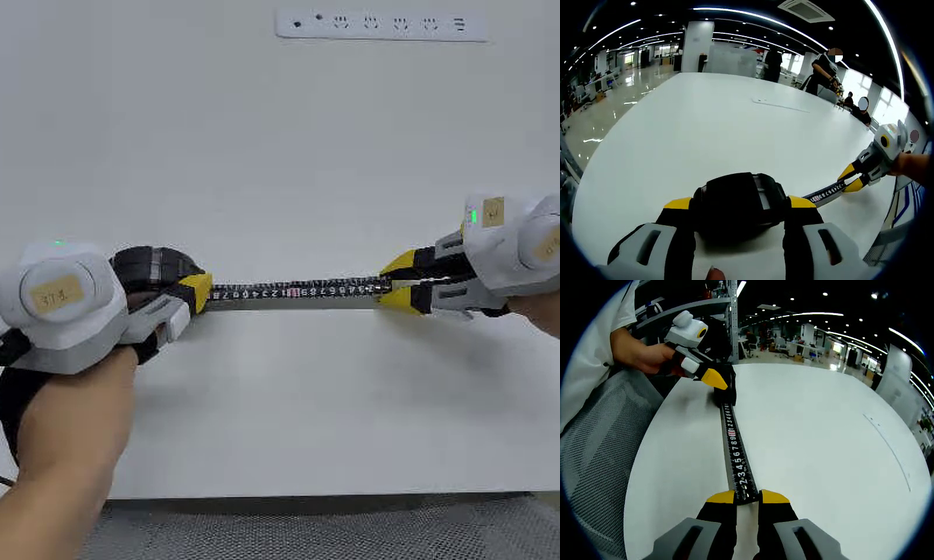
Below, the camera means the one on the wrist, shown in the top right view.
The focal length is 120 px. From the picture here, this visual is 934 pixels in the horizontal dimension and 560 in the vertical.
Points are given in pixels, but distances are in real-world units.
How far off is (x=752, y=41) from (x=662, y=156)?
6.856 metres

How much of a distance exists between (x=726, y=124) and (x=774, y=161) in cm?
14.6

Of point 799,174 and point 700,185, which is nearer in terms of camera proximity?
point 700,185

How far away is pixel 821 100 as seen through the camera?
106.6 cm

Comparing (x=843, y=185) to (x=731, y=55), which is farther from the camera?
(x=731, y=55)

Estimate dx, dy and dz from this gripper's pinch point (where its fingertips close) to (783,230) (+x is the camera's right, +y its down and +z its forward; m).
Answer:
(0.049, 0.060, 0.013)

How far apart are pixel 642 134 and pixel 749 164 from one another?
0.247 meters

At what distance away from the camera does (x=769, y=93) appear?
24.80 inches

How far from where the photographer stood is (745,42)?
476.1cm

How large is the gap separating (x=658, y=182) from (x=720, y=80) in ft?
2.251

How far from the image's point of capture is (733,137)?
26.3 cm

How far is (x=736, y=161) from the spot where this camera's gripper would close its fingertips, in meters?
0.102

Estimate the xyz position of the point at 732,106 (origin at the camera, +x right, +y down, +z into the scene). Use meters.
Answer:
(-0.039, -0.116, 0.391)

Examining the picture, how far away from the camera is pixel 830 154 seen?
0.294m

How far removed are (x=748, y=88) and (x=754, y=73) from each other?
49.3 cm

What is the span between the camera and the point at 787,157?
0.247 m

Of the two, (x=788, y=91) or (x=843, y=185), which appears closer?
(x=843, y=185)

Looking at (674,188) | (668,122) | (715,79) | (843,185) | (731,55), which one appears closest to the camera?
(674,188)

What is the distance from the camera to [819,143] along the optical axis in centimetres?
32.9

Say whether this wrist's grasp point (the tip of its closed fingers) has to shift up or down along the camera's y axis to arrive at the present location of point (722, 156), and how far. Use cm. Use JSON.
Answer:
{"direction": "up", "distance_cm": 3.4}

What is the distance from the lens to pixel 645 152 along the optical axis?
6.90 inches

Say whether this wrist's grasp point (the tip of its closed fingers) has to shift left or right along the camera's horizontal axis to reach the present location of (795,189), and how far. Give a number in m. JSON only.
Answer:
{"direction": "right", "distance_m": 0.082}

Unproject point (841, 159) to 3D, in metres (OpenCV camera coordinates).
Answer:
(0.289, 0.053, 0.286)

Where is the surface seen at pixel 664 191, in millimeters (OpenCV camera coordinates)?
(-112, 70, 137)

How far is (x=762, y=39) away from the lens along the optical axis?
4.528 meters

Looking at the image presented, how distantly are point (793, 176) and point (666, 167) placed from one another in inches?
8.61

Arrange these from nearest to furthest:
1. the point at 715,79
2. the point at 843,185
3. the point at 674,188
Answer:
1. the point at 674,188
2. the point at 843,185
3. the point at 715,79
